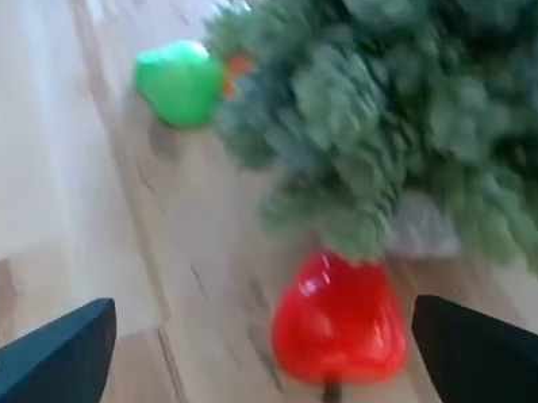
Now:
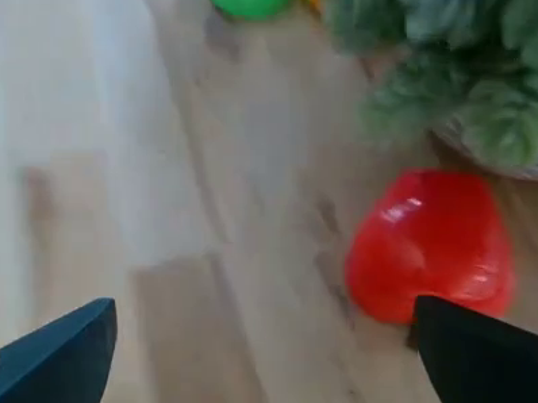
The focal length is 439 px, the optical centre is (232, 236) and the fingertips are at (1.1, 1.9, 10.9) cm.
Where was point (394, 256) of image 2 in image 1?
[309, 326]
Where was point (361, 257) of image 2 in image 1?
[283, 327]
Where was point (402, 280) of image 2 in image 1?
[316, 346]
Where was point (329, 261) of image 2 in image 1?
[259, 333]
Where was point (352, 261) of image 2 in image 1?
[276, 331]
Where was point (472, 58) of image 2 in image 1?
[330, 182]
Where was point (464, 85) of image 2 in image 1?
[326, 201]
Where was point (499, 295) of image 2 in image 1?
[393, 358]
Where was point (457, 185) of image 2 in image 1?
[355, 265]
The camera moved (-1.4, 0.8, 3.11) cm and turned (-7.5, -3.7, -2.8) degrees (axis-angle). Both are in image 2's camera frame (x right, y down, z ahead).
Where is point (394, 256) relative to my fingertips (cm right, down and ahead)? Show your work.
In image 1: (309, 326)
Lens distortion: small
With the camera's turn undone = (309, 326) rotated by (7.5, 3.7, 2.8) degrees = (334, 272)
Disparity in x = 334 − 394 = -60 px
Pixels from centre = 334 − 232 = 102 px
Depth = (focal length × move right − pixels from centre × move ahead) / disparity = (439 × (-1.4) − 102 × 3.11) / (-60) = (-614.6 − 317.22) / (-60) = -931.82 / (-60) = 15.5 cm
Right of the camera = (x − centre x) × depth / focal length = (394 − 232) × 15.5 / 439 = 5.7 cm
Down from the camera = (y − centre y) × depth / focal length = (256 − 236) × 15.5 / 439 = 0.7 cm
From the fingertips = (right, down, depth) − fingertips = (5.7, 0.7, 15.5) − (1.1, 1.9, 10.9) = (4.6, -1.2, 4.6) cm
Between the fingers? no
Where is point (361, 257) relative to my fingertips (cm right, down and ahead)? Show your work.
In image 1: (283, 327)
Lens distortion: small
With the camera's turn undone = (283, 327) rotated by (7.5, 3.7, 2.8) degrees = (308, 272)
Disparity in x = 308 − 361 = -53 px
Pixels from centre = 308 − 232 = 76 px
Depth = (focal length × move right − pixels from centre × move ahead) / disparity = (439 × (-1.4) − 76 × 3.11) / (-53) = (-614.6 − 236.36) / (-53) = -850.96 / (-53) = 16.1 cm
Right of the camera = (x − centre x) × depth / focal length = (361 − 232) × 16.1 / 439 = 4.7 cm
Down from the camera = (y − centre y) × depth / focal length = (257 − 236) × 16.1 / 439 = 0.8 cm
From the fingertips = (right, down, depth) − fingertips = (4.7, 0.8, 16.1) − (1.1, 1.9, 10.9) = (3.6, -1.1, 5.2) cm
Between the fingers? no
